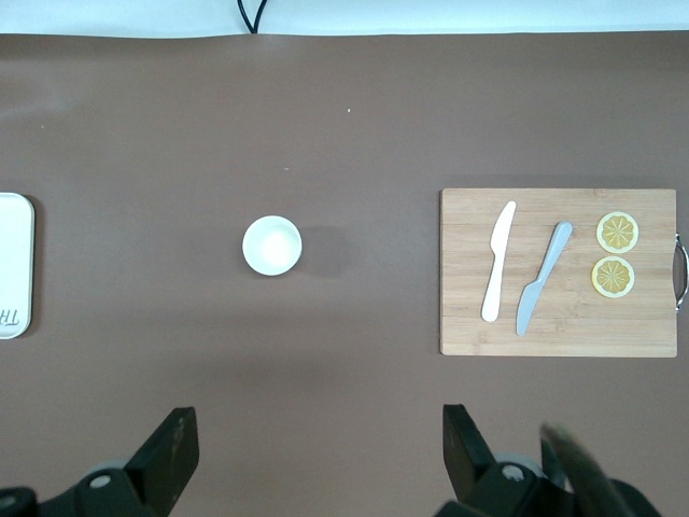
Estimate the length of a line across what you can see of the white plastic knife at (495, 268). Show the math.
Actual size ≈ 16.7 cm
Edge pixels: (487, 321), (506, 204)
Size in the image = √((506 − 487)² + (321 − 204)²) = 119 px
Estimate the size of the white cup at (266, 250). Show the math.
Actual size ≈ 7.7 cm
Edge pixels: (251, 266), (292, 224)
Size in the image = √((292 − 251)² + (266 − 224)²) = 59 px
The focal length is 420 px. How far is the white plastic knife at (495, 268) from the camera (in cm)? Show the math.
Distance from the camera = focal length × actual size / size in the image = 420 × 16.7 / 119 = 58.9 cm
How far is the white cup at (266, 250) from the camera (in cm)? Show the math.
Distance from the camera = focal length × actual size / size in the image = 420 × 7.7 / 59 = 54.8 cm
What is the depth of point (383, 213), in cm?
60.9
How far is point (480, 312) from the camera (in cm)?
58.6
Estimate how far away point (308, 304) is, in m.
0.610
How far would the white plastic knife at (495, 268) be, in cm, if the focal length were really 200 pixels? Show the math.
Distance from the camera = focal length × actual size / size in the image = 200 × 16.7 / 119 = 28.1 cm
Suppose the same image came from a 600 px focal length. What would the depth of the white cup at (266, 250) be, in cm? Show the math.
Distance from the camera = focal length × actual size / size in the image = 600 × 7.7 / 59 = 78.3 cm
